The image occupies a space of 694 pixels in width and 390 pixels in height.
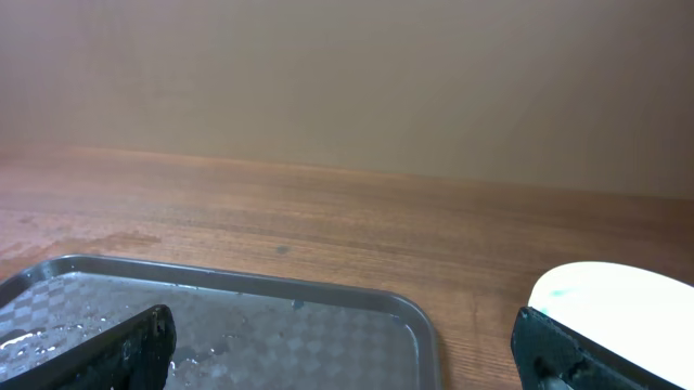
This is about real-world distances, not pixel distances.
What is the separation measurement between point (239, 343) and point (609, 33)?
0.597 metres

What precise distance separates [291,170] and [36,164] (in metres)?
0.454

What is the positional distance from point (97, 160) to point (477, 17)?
2.241 feet

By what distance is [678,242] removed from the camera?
0.455 metres

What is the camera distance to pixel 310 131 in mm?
614

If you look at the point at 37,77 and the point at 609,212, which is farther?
the point at 37,77

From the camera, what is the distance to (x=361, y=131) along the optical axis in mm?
599

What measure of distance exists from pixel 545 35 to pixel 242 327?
0.536m

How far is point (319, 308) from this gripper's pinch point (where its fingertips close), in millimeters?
249

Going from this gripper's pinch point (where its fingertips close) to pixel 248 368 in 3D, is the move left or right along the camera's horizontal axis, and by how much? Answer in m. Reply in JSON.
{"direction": "left", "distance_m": 0.074}

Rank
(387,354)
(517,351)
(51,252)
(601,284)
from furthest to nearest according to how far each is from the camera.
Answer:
(51,252), (601,284), (387,354), (517,351)

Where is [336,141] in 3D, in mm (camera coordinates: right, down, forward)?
(-12, -91, 615)

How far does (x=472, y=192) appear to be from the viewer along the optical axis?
1.853 ft

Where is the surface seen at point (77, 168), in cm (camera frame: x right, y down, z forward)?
(-46.4, -4.4, 60.8)

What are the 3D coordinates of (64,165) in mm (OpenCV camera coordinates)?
(-498, -51, 621)

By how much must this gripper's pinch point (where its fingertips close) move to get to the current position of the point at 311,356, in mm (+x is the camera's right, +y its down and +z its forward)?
(-26, 98, 190)

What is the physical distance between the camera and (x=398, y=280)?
0.375 meters

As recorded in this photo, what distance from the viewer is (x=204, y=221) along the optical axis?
46.5 cm

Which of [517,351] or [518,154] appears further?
[518,154]

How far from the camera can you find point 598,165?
56.1 centimetres

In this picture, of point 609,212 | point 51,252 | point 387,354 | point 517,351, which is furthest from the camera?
point 609,212

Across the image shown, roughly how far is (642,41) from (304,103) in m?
0.490

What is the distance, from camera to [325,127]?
0.606m

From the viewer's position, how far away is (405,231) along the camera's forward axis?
459mm

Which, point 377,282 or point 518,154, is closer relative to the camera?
point 377,282

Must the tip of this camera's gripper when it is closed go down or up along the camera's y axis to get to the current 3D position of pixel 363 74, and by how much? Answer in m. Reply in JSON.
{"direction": "up", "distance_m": 0.223}

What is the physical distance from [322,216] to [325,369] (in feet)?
0.780
